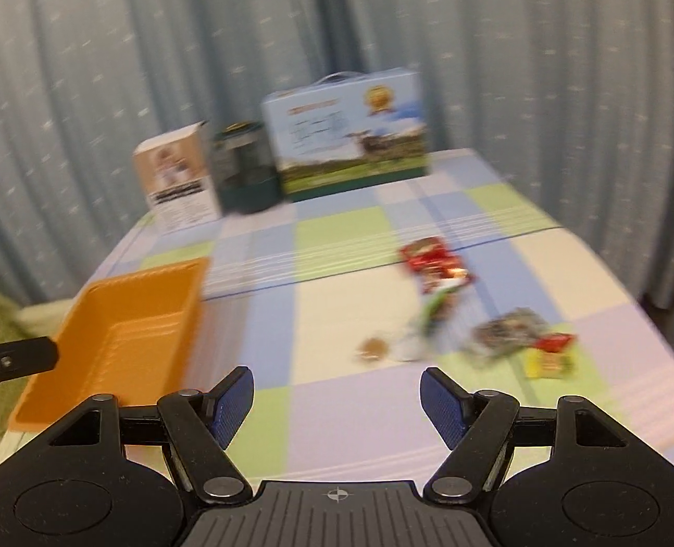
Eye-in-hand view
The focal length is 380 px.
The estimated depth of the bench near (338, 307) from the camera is 45.9 centimetres.
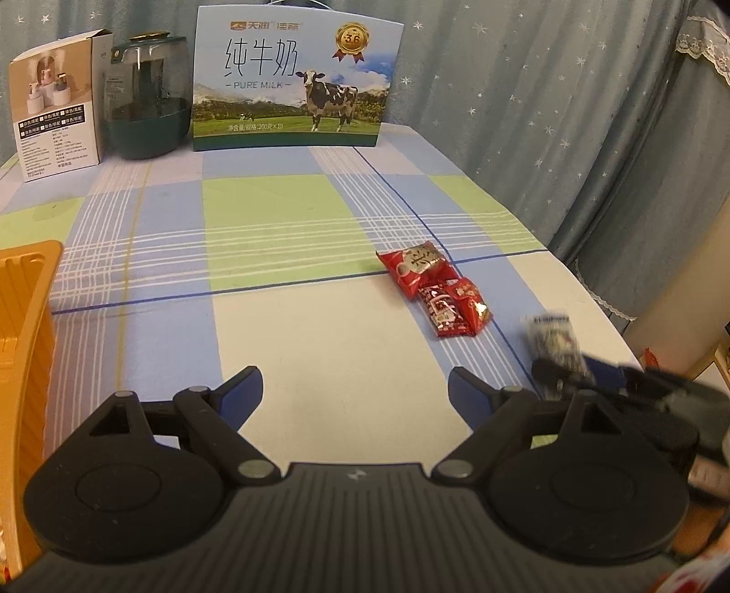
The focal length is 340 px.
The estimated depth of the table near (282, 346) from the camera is 22.2 centimetres.
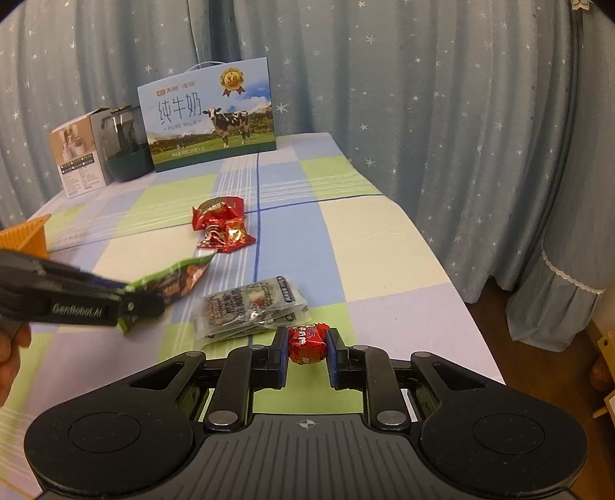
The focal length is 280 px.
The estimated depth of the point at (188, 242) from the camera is 31.5 centimetres.
